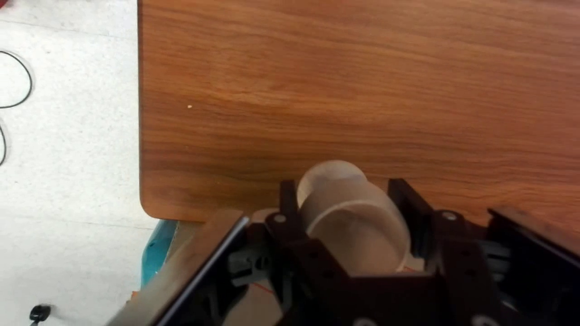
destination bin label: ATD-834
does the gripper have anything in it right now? yes, there's a pale, rounded, cup-like object between its fingers.
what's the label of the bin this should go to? it should go to the bin labelled ATD-834.
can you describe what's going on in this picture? a dark gripper is reaching in over a brown wood-grain table, with a pale rounded object between its fingers. the floor to the left is whitish, with a thin dark cable on it and a bit of something blue near the table's edge.
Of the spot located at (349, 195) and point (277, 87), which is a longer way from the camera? point (277, 87)
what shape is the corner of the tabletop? the corner of the tabletop is rounded.
